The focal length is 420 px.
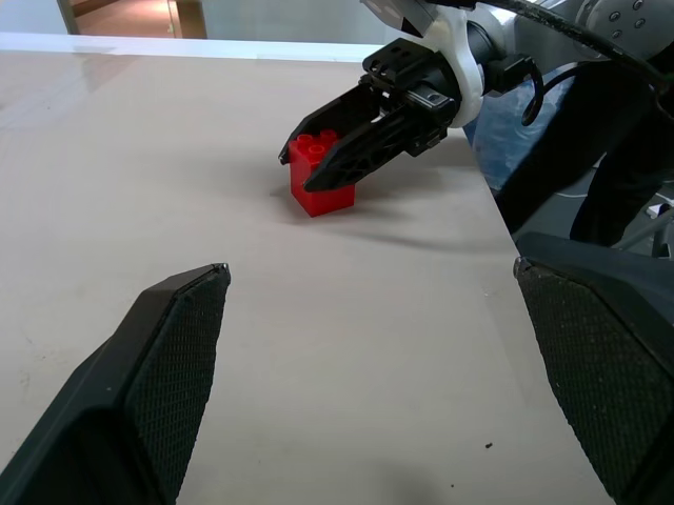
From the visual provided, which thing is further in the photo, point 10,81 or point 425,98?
point 10,81

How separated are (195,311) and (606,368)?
0.074 metres

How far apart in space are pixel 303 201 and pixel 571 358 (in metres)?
0.200

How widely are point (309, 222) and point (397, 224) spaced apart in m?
0.054

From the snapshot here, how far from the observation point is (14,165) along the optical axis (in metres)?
0.291

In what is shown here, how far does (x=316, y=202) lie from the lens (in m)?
0.252

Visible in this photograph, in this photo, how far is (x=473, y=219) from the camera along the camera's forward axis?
0.263m

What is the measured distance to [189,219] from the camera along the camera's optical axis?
0.819ft

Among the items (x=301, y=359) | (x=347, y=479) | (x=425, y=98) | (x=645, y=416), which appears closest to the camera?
(x=645, y=416)

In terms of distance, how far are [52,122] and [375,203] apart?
29.1cm

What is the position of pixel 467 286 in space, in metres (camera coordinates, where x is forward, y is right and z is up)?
(0.216, 0.068, -0.017)

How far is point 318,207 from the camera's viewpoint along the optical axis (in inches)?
10.04

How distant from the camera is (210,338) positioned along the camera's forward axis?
0.288 ft

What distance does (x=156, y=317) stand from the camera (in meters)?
0.069

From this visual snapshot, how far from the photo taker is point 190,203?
0.262 meters

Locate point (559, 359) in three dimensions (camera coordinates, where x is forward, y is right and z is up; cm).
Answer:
(8.3, 4.5, -2.1)

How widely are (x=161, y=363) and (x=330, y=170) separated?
0.577 ft

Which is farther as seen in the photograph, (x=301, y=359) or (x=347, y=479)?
(x=301, y=359)

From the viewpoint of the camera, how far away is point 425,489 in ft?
0.447

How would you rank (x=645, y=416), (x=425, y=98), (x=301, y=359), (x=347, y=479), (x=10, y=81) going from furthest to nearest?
(x=10, y=81) → (x=425, y=98) → (x=301, y=359) → (x=347, y=479) → (x=645, y=416)

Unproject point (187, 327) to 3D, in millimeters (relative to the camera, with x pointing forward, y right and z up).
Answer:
(76, -27, -13)

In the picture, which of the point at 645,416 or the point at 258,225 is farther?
the point at 258,225
